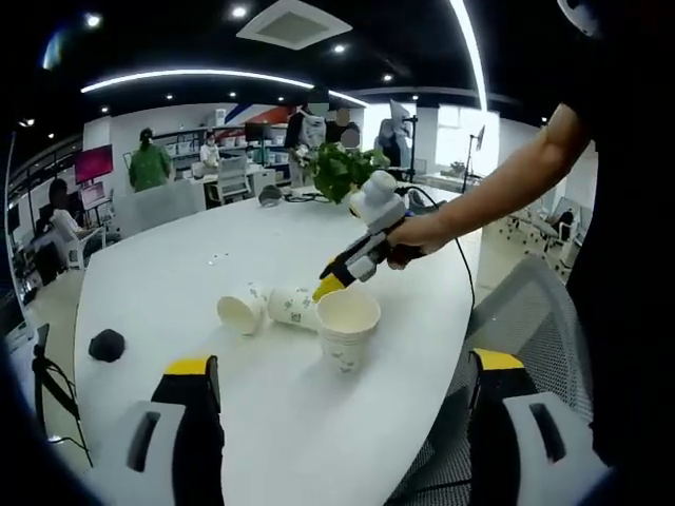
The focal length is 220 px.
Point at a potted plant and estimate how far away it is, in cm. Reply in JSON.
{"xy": [339, 169], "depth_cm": 80.0}
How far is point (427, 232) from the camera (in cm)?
29.4
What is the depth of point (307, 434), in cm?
18.5
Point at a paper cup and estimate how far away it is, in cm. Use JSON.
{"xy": [291, 305], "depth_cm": 31.7}
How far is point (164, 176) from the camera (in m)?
1.677
